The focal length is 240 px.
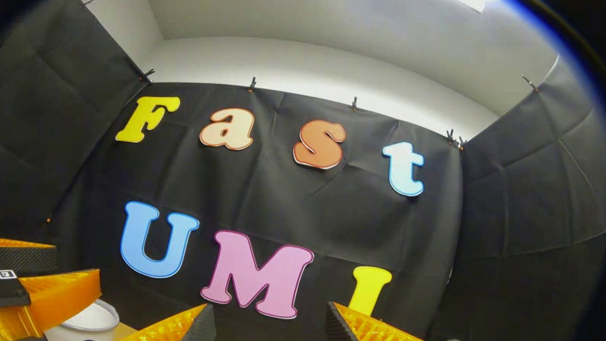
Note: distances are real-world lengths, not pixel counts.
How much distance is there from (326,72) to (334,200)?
4.260ft

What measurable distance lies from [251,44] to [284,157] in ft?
4.818

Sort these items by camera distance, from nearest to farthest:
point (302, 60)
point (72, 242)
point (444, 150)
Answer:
1. point (72, 242)
2. point (444, 150)
3. point (302, 60)

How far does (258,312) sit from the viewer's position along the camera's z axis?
1.892ft

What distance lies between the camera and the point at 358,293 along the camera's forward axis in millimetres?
618

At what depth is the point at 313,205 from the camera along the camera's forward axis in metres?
0.708

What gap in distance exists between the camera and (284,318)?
57.6 centimetres

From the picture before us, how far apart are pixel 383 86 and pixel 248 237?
1.652 metres

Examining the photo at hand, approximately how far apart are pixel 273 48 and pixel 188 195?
5.041 ft

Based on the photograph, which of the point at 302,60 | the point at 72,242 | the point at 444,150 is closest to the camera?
the point at 72,242

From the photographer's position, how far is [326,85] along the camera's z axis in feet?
5.153

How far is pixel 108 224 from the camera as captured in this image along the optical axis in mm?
607

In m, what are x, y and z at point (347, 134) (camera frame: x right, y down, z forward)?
(0.157, -0.147, 0.820)

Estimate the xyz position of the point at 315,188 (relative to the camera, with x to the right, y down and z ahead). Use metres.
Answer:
(0.038, 0.061, 0.730)

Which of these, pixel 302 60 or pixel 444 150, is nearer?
pixel 444 150

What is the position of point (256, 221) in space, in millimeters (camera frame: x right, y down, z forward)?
(-138, 168, 682)

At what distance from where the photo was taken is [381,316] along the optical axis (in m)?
0.590

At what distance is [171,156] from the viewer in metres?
0.759

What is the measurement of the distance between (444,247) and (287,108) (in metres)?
0.783

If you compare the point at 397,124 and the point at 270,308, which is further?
the point at 397,124

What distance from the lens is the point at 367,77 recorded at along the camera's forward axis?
1690mm

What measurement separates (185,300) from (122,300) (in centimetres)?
30.2
